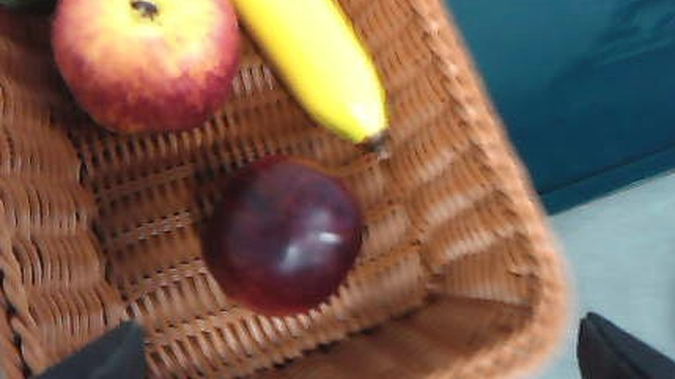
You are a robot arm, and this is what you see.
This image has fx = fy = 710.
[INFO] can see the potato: NO
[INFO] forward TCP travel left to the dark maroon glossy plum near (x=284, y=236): 119 millimetres
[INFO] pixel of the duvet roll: Can't see any duvet roll
